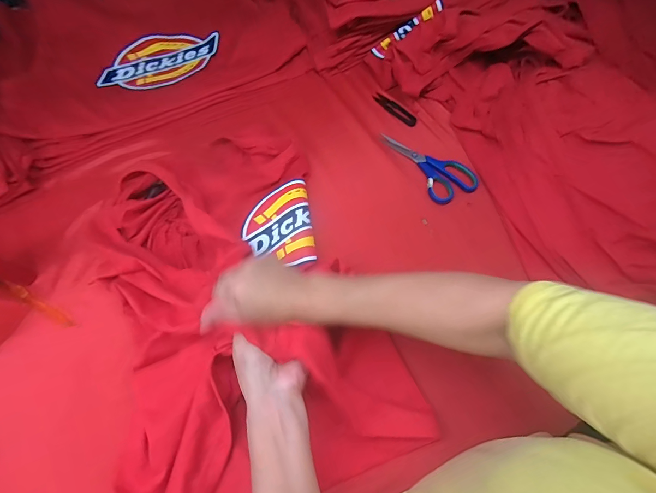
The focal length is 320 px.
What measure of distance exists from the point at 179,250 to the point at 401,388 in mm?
365

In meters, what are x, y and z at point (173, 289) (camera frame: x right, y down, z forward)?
(-0.203, 0.057, 0.419)

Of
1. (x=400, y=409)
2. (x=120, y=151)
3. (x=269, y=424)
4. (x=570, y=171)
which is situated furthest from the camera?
(x=120, y=151)

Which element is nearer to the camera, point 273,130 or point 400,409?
point 400,409

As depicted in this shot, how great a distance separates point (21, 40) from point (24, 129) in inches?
8.84

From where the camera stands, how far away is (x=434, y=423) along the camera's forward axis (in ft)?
1.257

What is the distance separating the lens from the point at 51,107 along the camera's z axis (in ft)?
1.772

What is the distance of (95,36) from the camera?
24.37 inches

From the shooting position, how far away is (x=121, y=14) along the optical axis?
638 millimetres

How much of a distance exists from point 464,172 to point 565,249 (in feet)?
0.593

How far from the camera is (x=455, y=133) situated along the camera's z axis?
0.558 meters

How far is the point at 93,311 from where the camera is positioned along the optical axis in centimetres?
45.0

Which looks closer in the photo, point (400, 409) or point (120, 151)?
point (400, 409)

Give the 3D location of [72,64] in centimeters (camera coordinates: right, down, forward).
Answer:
(-47.1, -33.5, 58.9)

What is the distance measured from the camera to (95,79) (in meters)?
0.583

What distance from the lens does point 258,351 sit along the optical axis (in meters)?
0.336

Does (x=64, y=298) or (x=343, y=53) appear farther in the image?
(x=343, y=53)

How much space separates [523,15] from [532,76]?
0.301ft

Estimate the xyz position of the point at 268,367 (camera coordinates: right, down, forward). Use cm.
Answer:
(-6.1, 12.4, 32.9)

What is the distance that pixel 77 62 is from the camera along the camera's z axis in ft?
1.943

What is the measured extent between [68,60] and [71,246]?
0.367m

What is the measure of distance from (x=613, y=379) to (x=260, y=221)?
412mm

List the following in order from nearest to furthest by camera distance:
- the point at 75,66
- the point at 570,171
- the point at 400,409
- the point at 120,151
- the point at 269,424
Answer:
the point at 269,424 < the point at 400,409 < the point at 570,171 < the point at 120,151 < the point at 75,66
